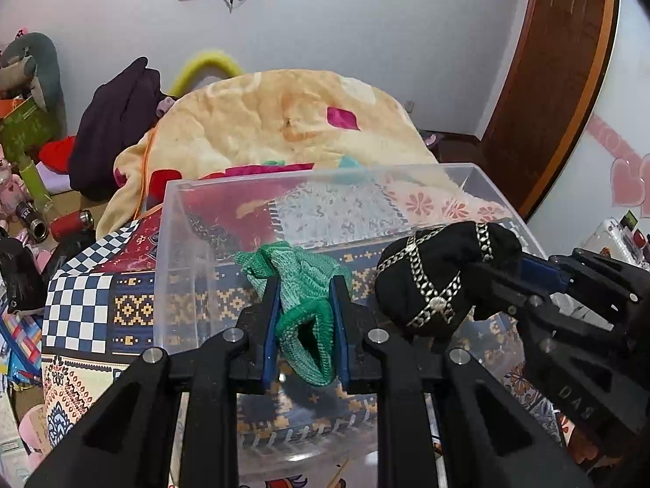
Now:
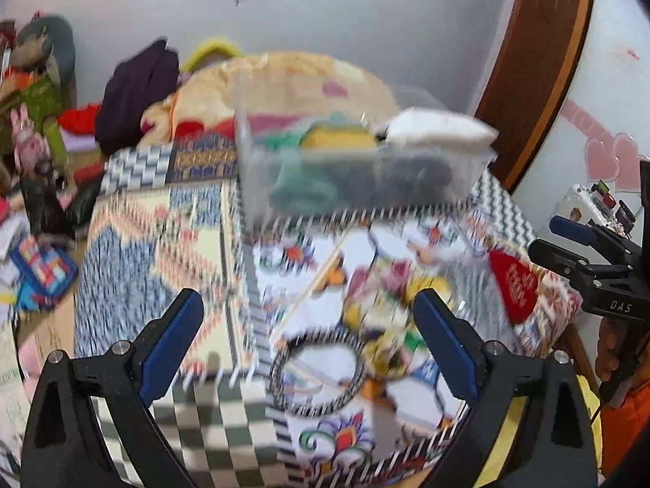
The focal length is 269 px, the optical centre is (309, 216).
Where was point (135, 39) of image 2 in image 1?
[122, 54]
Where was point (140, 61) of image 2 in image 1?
[116, 87]
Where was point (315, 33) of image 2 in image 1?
[319, 40]
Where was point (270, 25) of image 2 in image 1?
[268, 33]
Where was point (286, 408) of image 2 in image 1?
out of view
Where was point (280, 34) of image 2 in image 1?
[280, 43]
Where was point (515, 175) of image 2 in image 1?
[536, 196]
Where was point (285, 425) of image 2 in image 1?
out of view
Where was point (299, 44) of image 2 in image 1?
[301, 53]
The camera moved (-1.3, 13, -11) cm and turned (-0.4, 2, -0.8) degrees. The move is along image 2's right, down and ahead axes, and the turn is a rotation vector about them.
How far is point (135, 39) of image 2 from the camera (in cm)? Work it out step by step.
In image 1: (122, 54)
Lens distortion: too large to triangulate
Depth ~ 100.4 cm
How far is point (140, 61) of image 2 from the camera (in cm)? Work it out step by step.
In image 1: (116, 87)
Lens distortion: too large to triangulate
Depth ~ 65.5 cm
